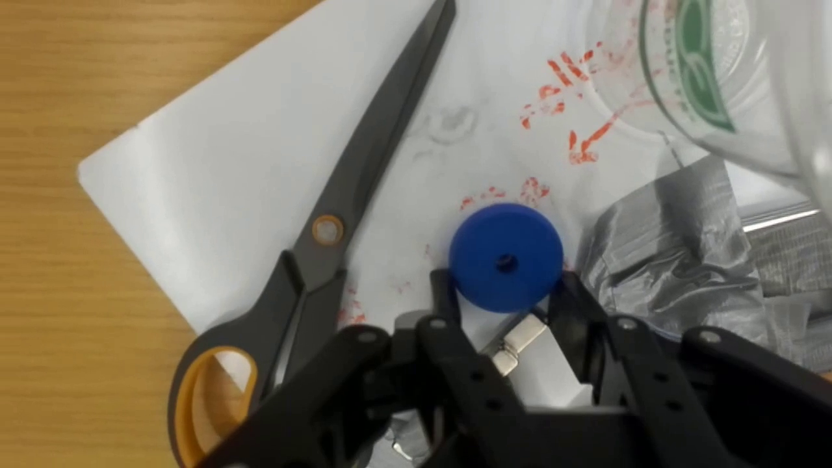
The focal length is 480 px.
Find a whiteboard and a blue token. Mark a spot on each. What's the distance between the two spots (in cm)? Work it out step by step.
Whiteboard: at (195, 169), depth ≈ 16.0 cm
Blue token: at (505, 234), depth ≈ 15.3 cm
Offset across the image ≈ 10.5 cm
Depth offset = 16.0 - 15.3 = 0.7 cm
Straight-line distance = √(offset across the image² + depth offset²) = √(10.5² + 0.7²) = 10.5 cm
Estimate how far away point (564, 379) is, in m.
0.180
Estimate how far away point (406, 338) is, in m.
0.127
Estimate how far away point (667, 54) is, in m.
0.148
